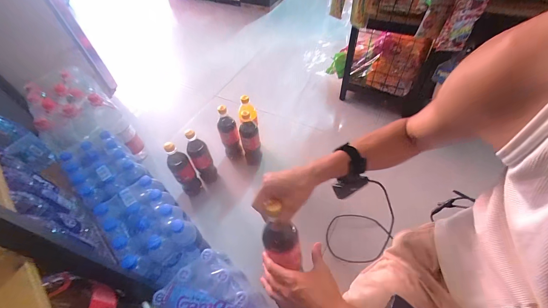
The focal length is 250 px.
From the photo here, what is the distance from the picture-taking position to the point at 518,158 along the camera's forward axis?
0.24 metres

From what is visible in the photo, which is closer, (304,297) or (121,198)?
(304,297)

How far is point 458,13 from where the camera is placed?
0.70 meters

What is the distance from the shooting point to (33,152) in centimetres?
89.8

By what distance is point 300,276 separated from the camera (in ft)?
1.34

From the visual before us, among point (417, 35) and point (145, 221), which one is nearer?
point (145, 221)

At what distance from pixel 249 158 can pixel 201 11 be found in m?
2.07

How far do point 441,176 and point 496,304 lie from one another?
38.7cm

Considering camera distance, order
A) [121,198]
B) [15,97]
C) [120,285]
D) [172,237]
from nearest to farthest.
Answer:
[120,285]
[172,237]
[121,198]
[15,97]

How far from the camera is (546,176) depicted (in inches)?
8.79

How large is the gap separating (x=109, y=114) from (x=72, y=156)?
191 millimetres

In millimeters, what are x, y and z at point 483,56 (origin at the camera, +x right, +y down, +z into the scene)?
(203, -94, 242)

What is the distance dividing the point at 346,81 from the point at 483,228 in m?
0.87

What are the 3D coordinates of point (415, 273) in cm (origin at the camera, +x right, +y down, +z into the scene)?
(23.9, 20.1, 42.2)

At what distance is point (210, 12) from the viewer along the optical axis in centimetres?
214.4

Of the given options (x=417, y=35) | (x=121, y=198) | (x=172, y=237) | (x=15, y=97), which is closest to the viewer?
(x=172, y=237)

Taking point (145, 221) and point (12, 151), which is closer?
point (145, 221)

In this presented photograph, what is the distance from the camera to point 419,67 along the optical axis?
95.2cm

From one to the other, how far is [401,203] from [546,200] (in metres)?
0.51

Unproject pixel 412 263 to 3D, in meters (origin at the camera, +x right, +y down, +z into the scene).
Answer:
(0.240, 0.191, 0.435)

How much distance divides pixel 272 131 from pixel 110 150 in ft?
2.24

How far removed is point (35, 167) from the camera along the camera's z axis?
35.51 inches

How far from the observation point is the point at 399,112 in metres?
1.10
